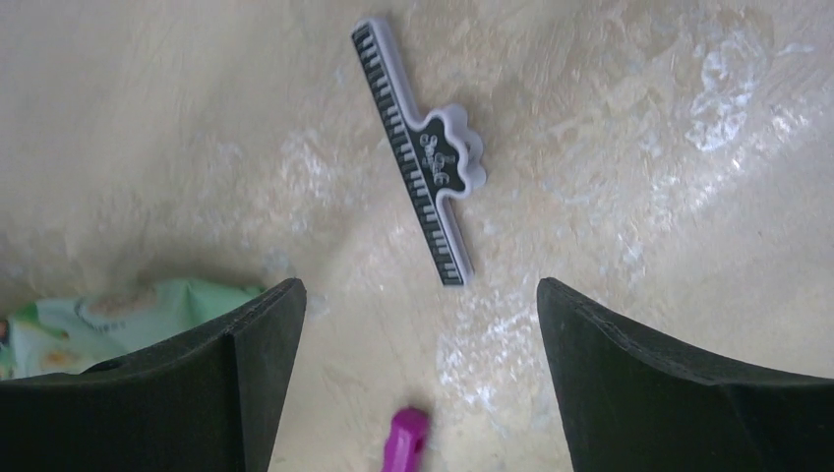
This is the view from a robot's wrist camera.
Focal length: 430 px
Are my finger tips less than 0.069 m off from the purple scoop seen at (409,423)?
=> no
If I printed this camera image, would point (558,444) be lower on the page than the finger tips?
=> yes
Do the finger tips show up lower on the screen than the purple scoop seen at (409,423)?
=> no
